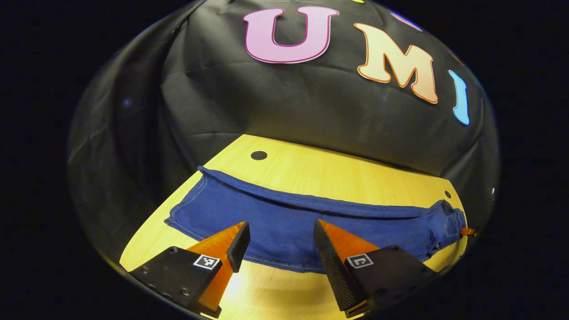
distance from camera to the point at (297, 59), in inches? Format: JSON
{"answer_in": 13.3}

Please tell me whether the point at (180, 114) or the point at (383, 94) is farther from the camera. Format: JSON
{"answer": "point at (180, 114)"}

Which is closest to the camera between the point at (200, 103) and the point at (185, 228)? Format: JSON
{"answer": "point at (185, 228)"}

